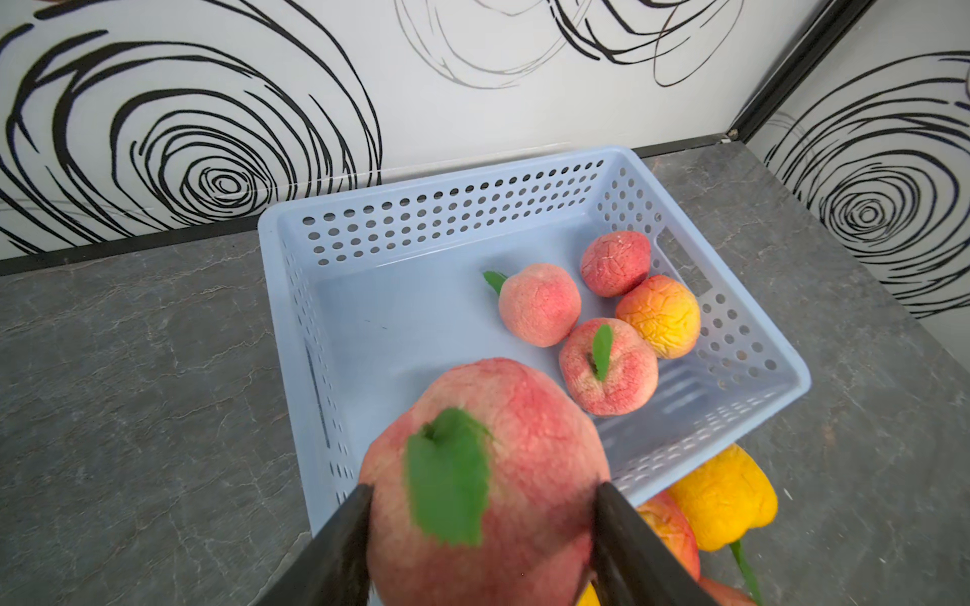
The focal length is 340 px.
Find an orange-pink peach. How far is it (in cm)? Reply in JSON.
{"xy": [540, 304], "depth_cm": 26.7}
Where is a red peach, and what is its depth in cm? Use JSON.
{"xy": [614, 396], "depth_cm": 25.0}
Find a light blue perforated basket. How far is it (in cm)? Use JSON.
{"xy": [375, 257], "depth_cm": 31.5}
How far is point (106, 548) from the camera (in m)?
0.205
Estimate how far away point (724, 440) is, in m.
0.217
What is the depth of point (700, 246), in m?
0.297
